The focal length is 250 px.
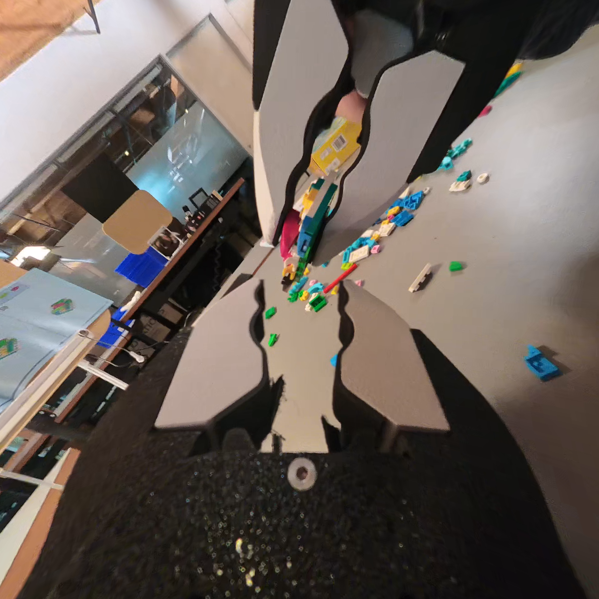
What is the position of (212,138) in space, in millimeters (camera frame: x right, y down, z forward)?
(-1268, -2343, 3654)

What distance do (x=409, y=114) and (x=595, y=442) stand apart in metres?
0.14

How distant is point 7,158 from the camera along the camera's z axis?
266.8 centimetres

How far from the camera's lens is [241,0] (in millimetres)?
3524

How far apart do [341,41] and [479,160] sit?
0.723ft

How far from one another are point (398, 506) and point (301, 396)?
177 mm

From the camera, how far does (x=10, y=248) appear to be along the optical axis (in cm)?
338.3

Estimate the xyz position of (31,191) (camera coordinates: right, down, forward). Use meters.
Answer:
(-3.072, -1.235, 2.879)

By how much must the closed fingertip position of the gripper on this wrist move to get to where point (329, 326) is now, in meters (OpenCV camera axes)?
(0.030, 0.036, 0.104)

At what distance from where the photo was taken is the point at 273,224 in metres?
0.12

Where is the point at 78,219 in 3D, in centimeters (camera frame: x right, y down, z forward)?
(-286.9, -103.6, 326.7)

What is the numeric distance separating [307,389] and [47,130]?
4261mm

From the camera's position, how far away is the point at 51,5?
8.580 ft

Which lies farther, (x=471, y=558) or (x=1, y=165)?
(x=1, y=165)

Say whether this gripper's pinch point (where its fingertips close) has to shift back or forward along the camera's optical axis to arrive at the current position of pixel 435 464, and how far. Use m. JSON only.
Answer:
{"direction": "back", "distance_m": 0.089}

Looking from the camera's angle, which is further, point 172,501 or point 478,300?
point 478,300

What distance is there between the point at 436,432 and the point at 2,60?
457.6 centimetres

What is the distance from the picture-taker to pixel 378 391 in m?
0.07

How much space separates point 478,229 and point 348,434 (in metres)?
0.18

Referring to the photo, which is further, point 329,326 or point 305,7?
point 329,326

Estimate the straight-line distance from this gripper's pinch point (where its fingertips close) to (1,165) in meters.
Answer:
4.26

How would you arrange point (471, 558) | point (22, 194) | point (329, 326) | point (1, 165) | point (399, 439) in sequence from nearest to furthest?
point (471, 558)
point (399, 439)
point (329, 326)
point (1, 165)
point (22, 194)

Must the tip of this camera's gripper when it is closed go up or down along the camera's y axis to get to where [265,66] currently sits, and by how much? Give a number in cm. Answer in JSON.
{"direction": "up", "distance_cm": 8.1}

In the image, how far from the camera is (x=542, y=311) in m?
0.13

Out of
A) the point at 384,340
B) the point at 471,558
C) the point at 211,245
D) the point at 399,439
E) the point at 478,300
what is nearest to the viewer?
the point at 471,558

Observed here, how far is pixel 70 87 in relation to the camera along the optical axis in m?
2.82

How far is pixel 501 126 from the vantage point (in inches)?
9.78
